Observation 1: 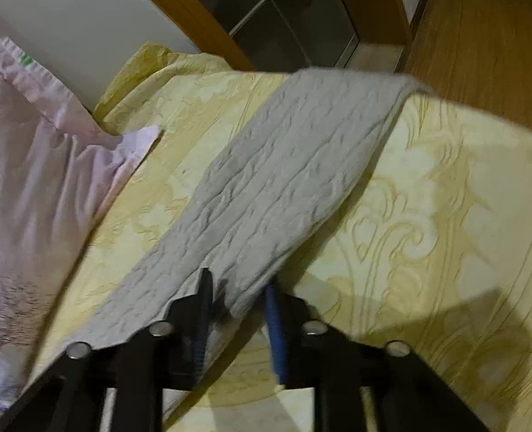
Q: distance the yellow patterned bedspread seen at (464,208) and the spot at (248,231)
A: 9.8 cm
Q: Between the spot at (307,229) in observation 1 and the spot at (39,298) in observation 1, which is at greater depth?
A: the spot at (39,298) in observation 1
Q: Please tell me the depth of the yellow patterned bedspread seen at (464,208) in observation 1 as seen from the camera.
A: 9.1 cm
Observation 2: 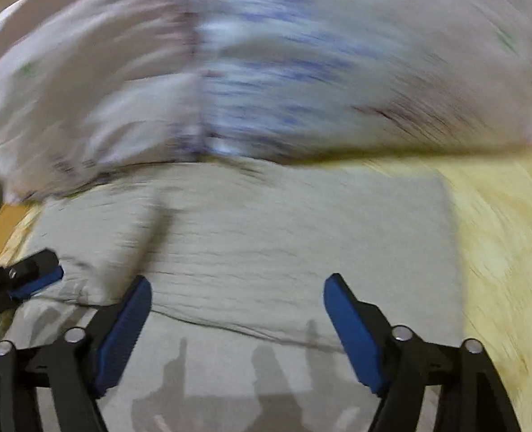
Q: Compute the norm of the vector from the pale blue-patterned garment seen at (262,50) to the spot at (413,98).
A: 13.4 cm
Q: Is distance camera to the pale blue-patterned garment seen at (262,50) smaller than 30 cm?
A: yes
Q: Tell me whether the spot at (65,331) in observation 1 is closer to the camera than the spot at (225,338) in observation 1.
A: no
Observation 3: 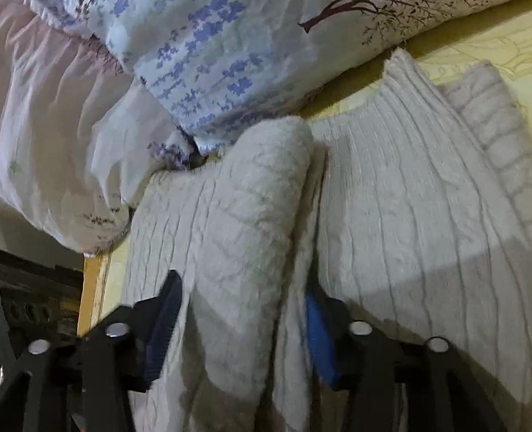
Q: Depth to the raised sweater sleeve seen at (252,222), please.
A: 11.6 cm
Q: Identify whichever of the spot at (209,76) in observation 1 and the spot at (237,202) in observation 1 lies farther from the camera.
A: the spot at (209,76) in observation 1
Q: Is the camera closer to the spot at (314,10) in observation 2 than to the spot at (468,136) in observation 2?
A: yes
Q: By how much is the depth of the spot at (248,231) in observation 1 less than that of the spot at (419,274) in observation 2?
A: 4.5 cm
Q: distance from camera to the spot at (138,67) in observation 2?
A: 24.5 cm
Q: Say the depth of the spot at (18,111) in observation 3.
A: 19.4 cm
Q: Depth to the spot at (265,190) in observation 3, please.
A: 12.0 cm
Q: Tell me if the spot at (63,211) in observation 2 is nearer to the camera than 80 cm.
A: yes
